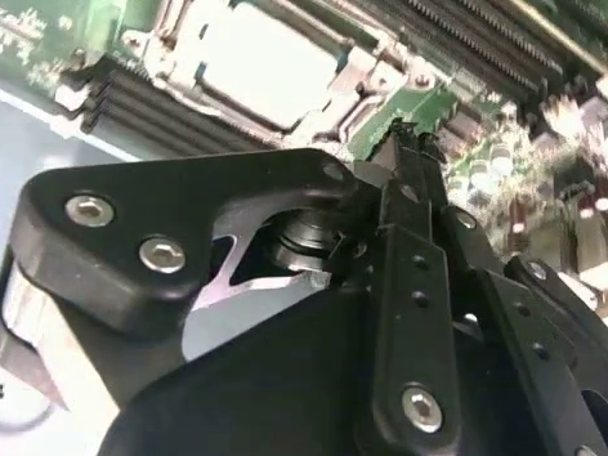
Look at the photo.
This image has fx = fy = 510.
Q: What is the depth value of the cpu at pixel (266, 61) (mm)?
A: The distance from the camera to the cpu at pixel (266, 61) is 178 millimetres.
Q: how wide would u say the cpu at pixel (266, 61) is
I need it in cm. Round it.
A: The cpu at pixel (266, 61) measures 4 centimetres across.
